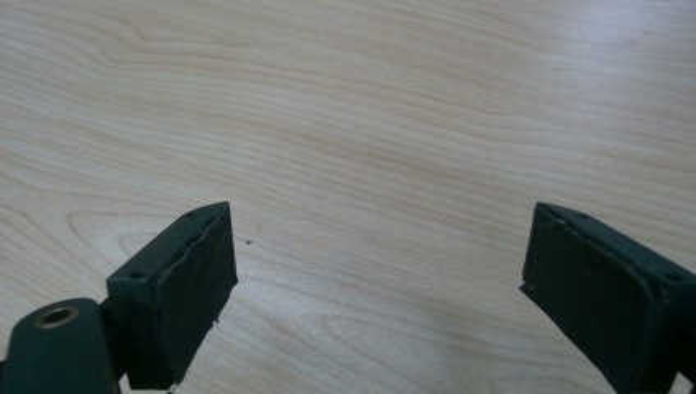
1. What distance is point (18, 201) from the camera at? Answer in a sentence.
Point (18, 201) lies at roughly 15.3 cm from the camera.
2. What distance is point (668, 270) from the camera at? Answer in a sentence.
Point (668, 270) lies at roughly 6.2 cm from the camera.
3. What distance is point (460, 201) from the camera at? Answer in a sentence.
Point (460, 201) lies at roughly 15.2 cm from the camera.
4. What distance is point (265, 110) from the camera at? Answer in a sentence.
Point (265, 110) lies at roughly 18.3 cm from the camera.
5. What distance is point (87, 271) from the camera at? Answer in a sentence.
Point (87, 271) lies at roughly 13.5 cm from the camera.
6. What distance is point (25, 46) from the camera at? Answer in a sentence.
Point (25, 46) lies at roughly 21.5 cm from the camera.
